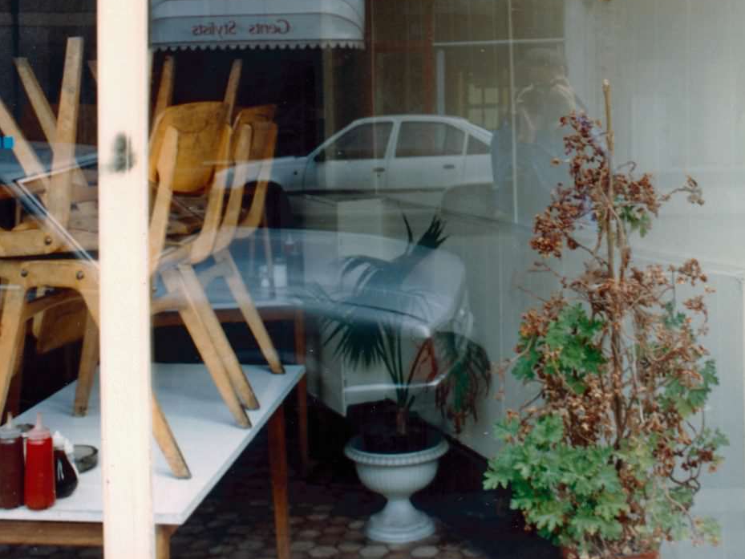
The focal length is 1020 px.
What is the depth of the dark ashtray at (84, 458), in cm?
249.6
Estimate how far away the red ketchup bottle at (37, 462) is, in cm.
229.9
